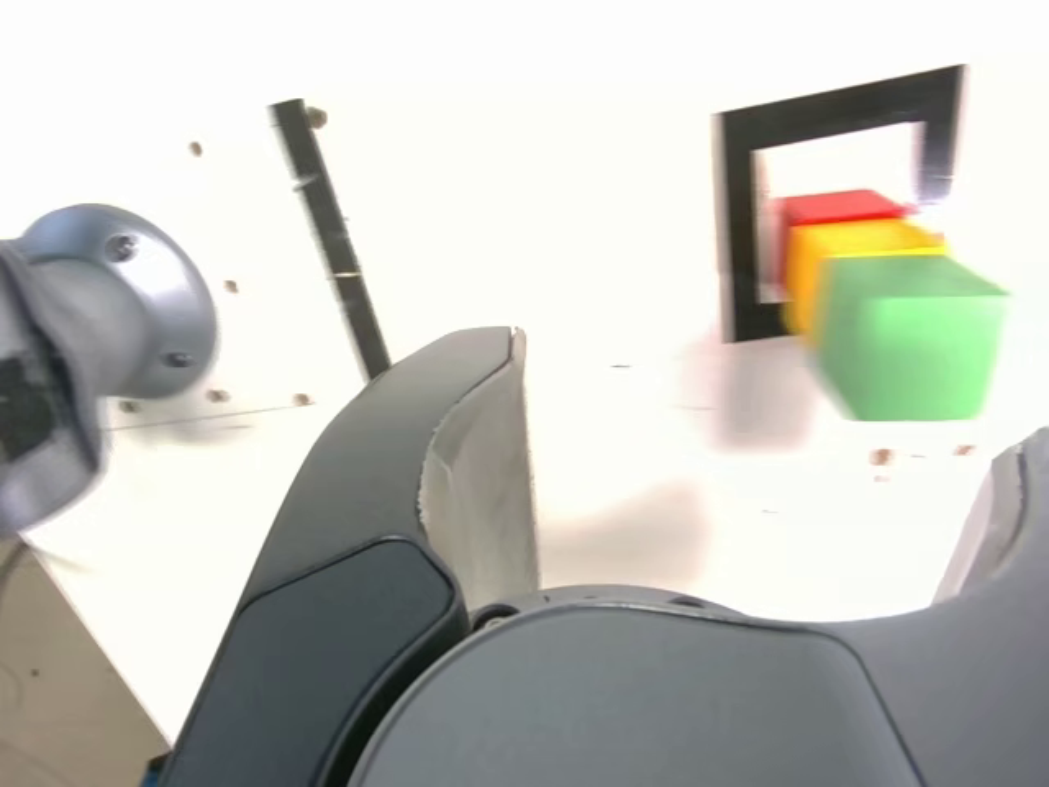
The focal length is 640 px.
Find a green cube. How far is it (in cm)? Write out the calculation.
Location: (912, 328)
Edge pixels: (911, 256), (911, 420)
Size in pixels = 420 − 256 = 164 px
True size ≈ 5.2 cm
Distance from the camera = focal length × true size ÷ size in pixels = 640 × 5.2 ÷ 164 = 20.3 cm
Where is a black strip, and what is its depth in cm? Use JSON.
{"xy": [315, 187], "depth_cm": 29.9}
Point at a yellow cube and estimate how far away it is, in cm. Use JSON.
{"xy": [817, 245], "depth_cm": 22.8}
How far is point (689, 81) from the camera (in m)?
0.261
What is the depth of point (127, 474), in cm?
39.8
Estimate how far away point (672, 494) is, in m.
0.360
